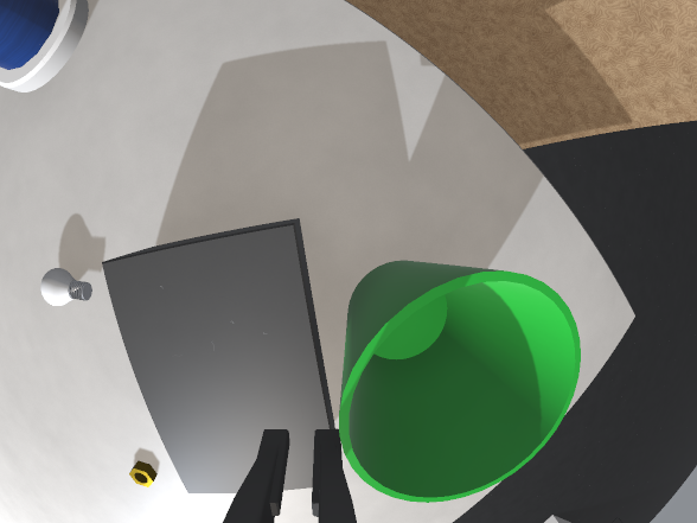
left shift needed to align gripper with the cup? (yes/no)
No.
Let me know the depth of the bulb. (Unit: cm)
16.7
Lateral offset, tool tip to the nut, in cm?
left 13.3
Hey, is the box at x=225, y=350 within 8 cm of your fingertips right now? (yes/no)
Yes.
how far is the hand from the surface at x=427, y=180 at the finger tips
(Unit: cm)
15.0
